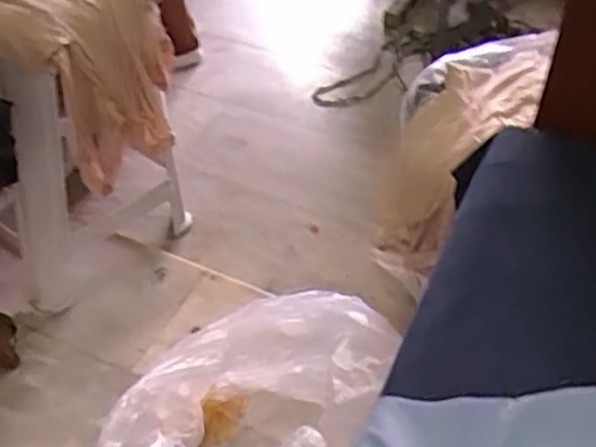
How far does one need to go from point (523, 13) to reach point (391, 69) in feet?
1.54

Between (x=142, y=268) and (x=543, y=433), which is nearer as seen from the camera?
(x=543, y=433)

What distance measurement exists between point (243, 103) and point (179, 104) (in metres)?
0.21

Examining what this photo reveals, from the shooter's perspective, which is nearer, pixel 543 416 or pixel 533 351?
pixel 543 416

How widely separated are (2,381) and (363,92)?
1296 millimetres

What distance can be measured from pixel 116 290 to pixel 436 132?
87.6 centimetres

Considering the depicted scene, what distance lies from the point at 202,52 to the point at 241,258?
2.773 feet

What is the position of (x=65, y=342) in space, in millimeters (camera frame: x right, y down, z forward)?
(-489, 249, 1573)

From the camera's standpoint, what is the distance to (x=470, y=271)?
0.54 metres

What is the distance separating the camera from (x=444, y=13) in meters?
2.25

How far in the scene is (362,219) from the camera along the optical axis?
1.74m

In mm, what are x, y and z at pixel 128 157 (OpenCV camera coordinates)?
(-458, -180, 1995)

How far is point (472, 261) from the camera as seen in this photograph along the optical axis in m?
0.54

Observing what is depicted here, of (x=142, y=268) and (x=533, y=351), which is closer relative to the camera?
(x=533, y=351)

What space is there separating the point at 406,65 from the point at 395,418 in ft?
6.32

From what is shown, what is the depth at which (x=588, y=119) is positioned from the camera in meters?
0.64

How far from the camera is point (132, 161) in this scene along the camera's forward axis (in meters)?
1.97

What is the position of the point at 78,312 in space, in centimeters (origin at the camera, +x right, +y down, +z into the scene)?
(-48.2, 19.4, 163.6)

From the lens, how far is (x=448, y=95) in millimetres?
1172

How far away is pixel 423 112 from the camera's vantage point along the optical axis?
1171 mm

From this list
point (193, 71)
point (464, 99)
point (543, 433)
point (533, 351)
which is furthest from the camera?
point (193, 71)

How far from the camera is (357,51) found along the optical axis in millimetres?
2352

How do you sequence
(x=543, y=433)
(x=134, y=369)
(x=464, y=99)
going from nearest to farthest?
(x=543, y=433)
(x=464, y=99)
(x=134, y=369)
